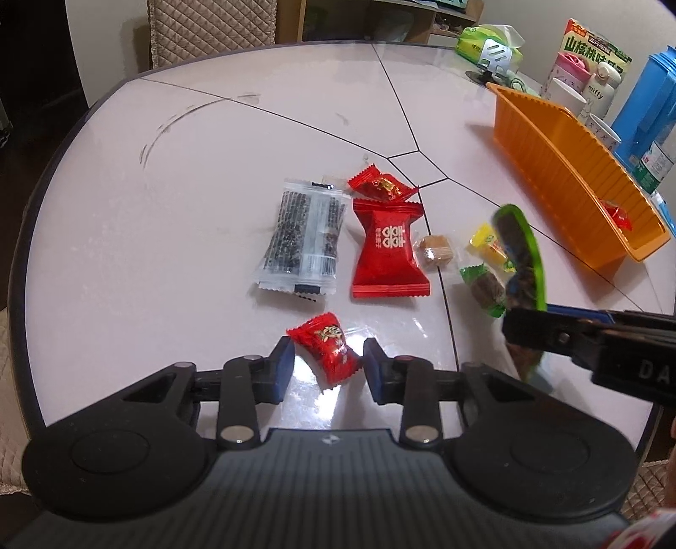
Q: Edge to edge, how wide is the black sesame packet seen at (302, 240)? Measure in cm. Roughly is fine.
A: Something like 4 centimetres.
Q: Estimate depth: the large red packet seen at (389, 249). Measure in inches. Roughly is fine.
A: Looks like 8 inches.
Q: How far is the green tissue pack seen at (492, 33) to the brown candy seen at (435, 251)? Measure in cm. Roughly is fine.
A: The distance is about 68 centimetres.
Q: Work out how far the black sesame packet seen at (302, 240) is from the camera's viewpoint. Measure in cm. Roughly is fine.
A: 19 centimetres from the camera.
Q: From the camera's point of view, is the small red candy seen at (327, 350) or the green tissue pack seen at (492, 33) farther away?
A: The green tissue pack is further away.
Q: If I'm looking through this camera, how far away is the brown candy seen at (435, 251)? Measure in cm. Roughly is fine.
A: Maybe 21 centimetres.
